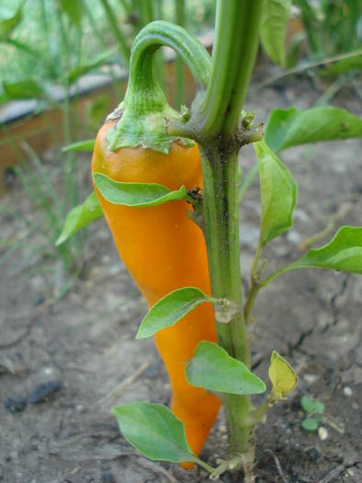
the plant stem at (226, 276) observed depth ... 302 millimetres
depth to the orange chili pepper ... 316 millimetres
viewer distance to the yellowing leaf at (281, 376) ... 299 millimetres
